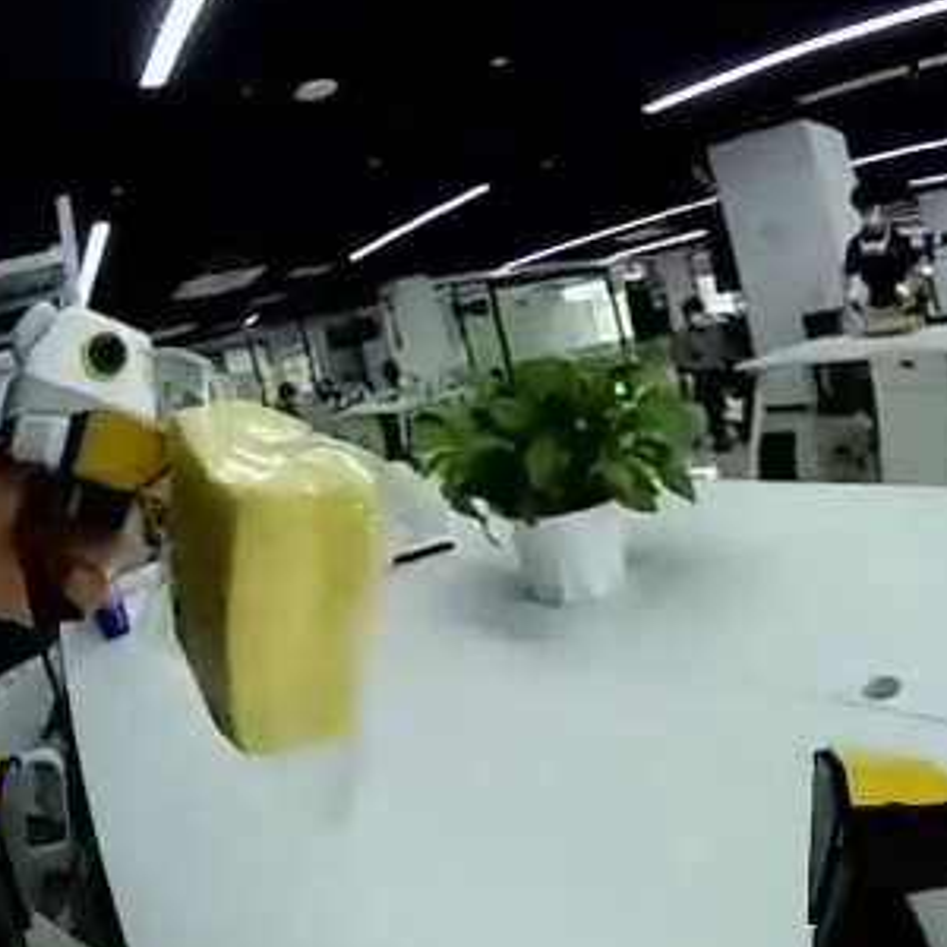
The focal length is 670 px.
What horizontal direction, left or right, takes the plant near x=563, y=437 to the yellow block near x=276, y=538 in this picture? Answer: left
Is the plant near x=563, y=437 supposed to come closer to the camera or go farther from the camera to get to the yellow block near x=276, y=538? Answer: closer
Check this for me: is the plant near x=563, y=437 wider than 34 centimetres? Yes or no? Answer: No
